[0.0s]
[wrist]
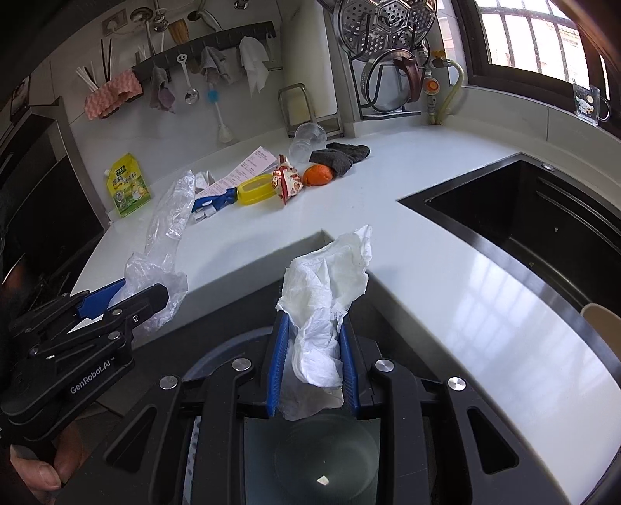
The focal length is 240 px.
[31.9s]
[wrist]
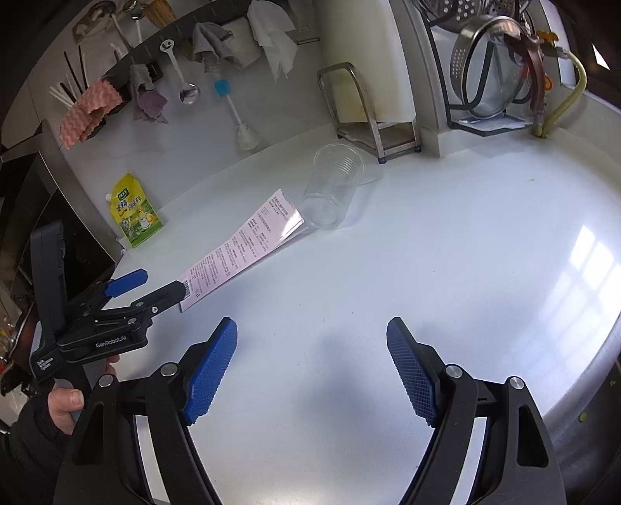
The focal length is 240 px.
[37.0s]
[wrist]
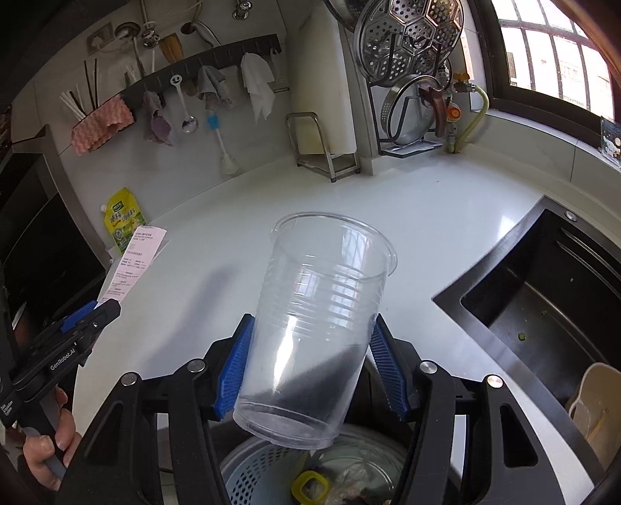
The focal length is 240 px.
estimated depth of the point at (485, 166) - 45.9 cm.
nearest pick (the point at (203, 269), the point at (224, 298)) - The point at (224, 298).
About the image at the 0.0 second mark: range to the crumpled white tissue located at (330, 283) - 12.8 cm.
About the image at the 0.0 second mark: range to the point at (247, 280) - 23.9 cm.
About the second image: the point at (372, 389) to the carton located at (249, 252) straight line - 19.8 cm.
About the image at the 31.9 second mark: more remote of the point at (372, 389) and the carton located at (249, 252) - The carton located at (249, 252).
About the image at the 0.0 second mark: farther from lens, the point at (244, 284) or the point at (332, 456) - The point at (332, 456).
